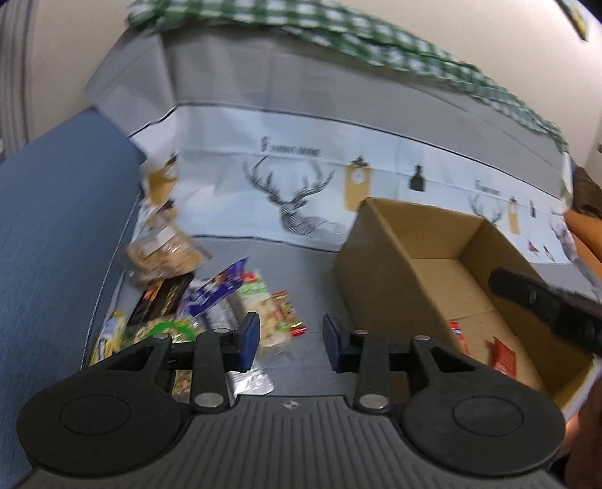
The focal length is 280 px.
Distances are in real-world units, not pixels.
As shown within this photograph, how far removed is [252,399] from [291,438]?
1.6 cm

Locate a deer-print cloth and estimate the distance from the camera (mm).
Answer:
[301,196], 565 mm

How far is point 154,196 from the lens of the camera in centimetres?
46.1

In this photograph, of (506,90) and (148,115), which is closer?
(148,115)

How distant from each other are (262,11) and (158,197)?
1.341 ft

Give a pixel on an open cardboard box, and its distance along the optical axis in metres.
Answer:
[380,271], 0.306 metres

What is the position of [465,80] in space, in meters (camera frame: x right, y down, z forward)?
(0.465, -0.460, 0.539)

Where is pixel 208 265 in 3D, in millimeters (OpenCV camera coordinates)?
(-115, 19, 372)

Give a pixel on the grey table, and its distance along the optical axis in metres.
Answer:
(301, 369), 0.289 metres

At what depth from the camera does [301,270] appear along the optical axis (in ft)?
1.35

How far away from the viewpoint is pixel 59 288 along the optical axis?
0.538 ft

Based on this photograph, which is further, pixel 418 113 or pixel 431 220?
pixel 418 113

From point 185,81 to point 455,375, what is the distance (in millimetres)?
547

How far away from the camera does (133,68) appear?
13.88 inches

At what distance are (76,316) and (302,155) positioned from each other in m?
0.49

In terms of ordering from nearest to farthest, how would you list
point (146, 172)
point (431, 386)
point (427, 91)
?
1. point (431, 386)
2. point (146, 172)
3. point (427, 91)

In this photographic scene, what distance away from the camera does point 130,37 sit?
32.9cm

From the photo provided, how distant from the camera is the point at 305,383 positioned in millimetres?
276

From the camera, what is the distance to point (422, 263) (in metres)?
0.45

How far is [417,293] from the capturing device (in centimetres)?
24.3
